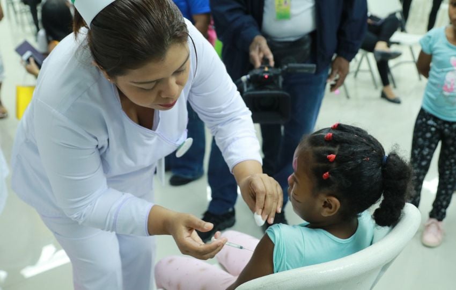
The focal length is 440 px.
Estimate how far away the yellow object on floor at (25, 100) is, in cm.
234.6
